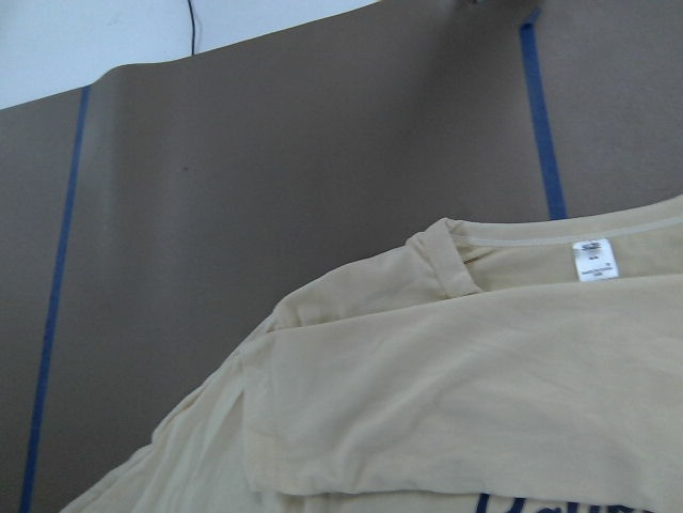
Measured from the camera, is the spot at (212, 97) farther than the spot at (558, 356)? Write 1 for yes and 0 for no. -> 1
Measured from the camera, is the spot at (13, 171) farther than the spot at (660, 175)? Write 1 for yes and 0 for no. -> 1
